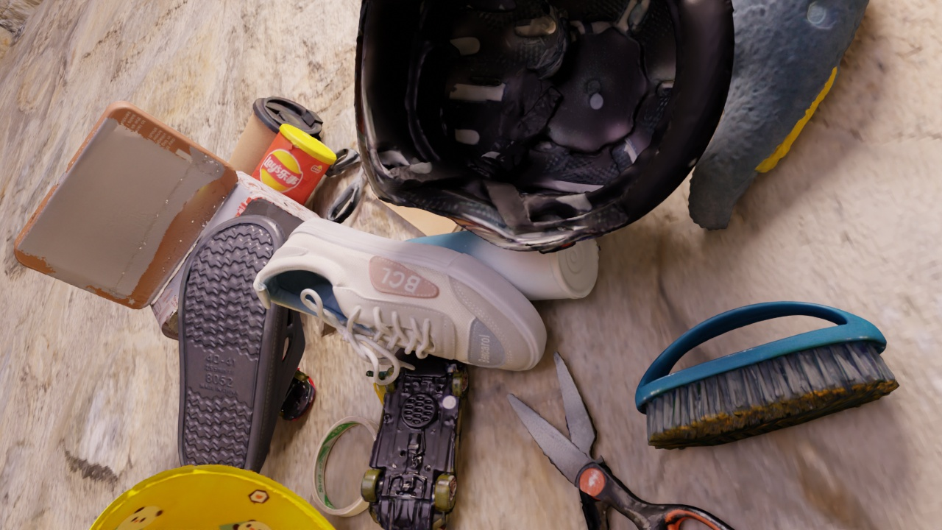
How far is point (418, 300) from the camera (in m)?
0.480
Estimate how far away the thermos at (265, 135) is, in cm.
85.5
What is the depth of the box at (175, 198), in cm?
68.0
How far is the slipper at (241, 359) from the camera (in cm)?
65.6
